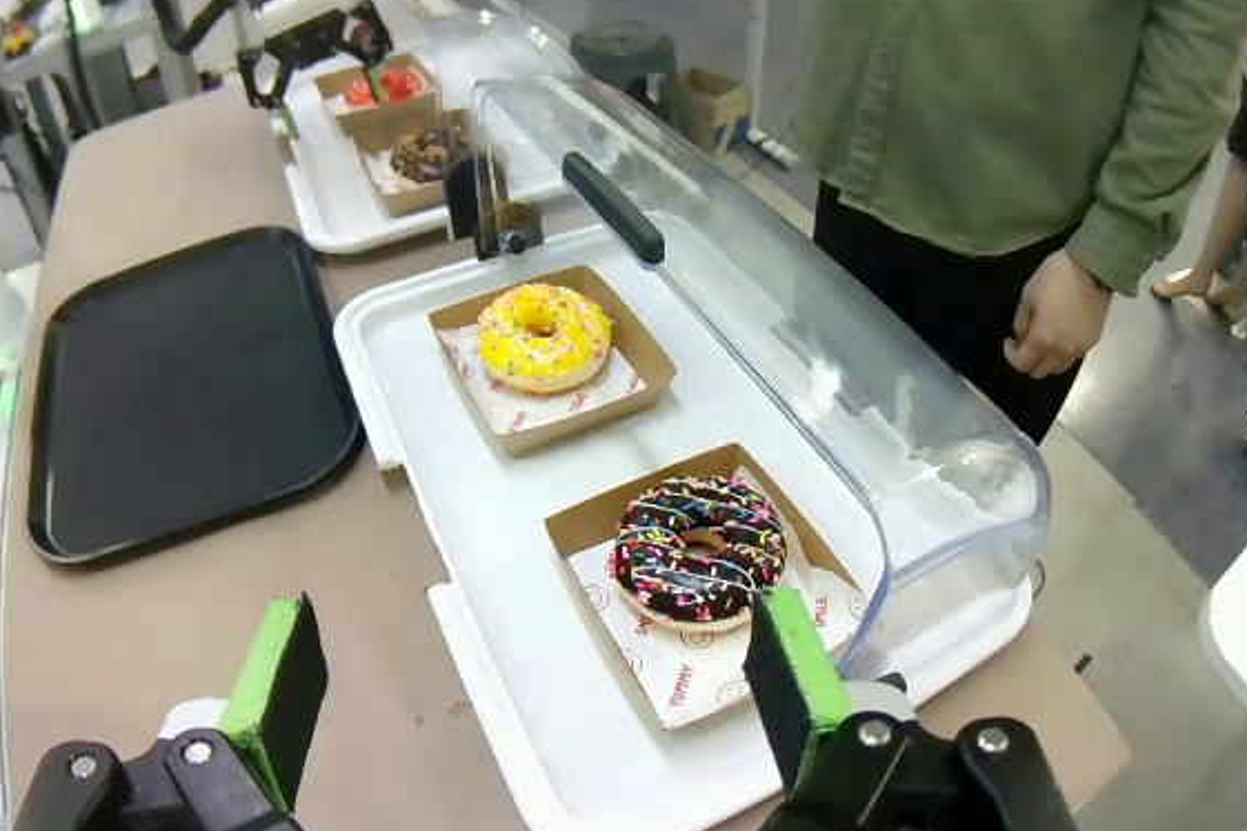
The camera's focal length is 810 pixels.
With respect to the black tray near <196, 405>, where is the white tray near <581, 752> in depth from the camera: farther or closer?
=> closer
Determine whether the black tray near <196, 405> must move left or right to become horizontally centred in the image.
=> right
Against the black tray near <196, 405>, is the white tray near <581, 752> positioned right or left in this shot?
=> right
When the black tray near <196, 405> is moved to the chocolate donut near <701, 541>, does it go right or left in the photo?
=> right
